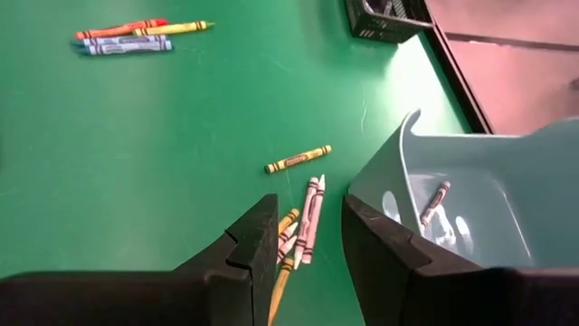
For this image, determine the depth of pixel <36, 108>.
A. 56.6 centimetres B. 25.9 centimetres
B
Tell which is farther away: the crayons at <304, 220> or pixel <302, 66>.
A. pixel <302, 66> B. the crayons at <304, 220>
A
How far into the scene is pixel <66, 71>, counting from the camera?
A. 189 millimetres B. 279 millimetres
B
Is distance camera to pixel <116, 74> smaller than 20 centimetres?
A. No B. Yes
A
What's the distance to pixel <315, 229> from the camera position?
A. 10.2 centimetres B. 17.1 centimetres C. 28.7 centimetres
C
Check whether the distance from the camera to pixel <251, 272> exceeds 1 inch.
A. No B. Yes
B
